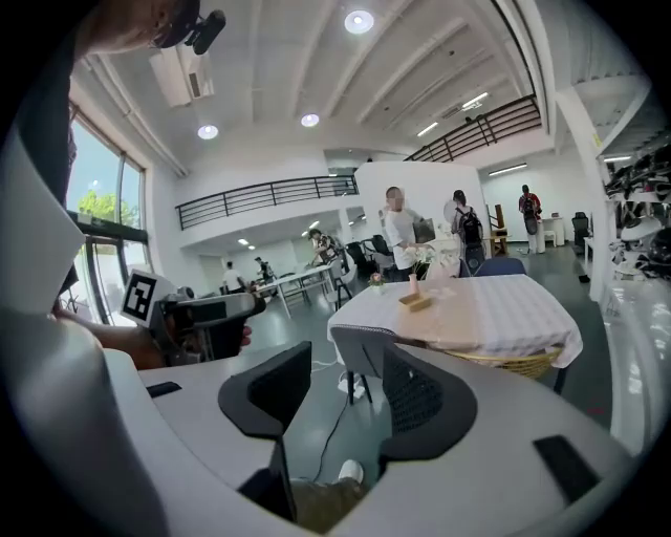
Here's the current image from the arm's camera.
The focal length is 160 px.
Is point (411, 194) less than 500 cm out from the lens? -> Yes.
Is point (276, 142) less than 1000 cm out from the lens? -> Yes.
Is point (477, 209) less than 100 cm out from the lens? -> No.
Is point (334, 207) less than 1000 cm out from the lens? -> Yes.
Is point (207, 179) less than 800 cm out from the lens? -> Yes.
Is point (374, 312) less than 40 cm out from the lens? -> No.
